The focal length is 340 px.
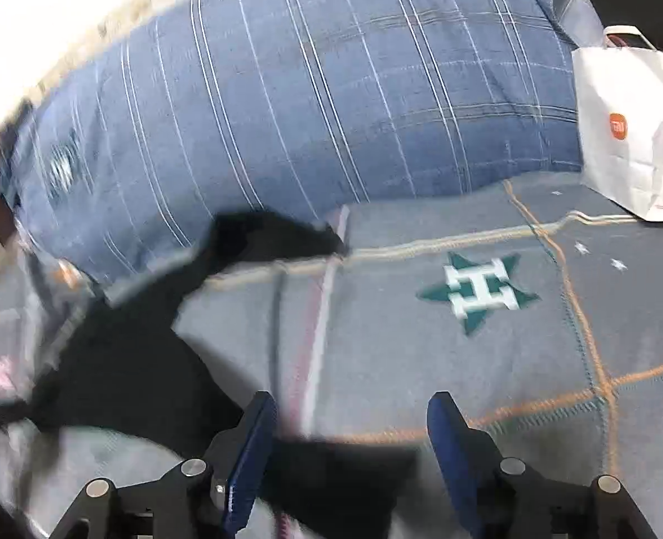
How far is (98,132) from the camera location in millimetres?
485

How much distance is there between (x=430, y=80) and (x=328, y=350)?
1.207 ft

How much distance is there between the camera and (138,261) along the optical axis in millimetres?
571

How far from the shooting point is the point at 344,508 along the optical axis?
0.17 metres

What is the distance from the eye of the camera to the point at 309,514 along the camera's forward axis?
176 mm

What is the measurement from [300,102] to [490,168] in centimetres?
27.7

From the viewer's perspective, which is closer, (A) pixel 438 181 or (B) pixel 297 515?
(B) pixel 297 515

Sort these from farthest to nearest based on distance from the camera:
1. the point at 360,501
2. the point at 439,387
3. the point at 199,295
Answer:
1. the point at 199,295
2. the point at 439,387
3. the point at 360,501

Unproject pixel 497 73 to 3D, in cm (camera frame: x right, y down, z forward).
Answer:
(21.9, -27.5, 37.2)

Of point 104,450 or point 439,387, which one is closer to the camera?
point 439,387

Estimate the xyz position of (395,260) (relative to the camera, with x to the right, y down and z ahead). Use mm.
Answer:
(63, -9, 337)

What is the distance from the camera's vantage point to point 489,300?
0.849 feet

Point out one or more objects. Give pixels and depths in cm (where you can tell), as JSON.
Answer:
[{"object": "pants", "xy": [121, 380], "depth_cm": 32.8}, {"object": "white paper bag", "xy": [633, 124]}]

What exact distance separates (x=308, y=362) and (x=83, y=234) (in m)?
0.58

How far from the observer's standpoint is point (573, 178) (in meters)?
0.39

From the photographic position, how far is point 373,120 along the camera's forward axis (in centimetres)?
43.0

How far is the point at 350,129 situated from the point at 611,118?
35.2cm

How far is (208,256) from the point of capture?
438 mm
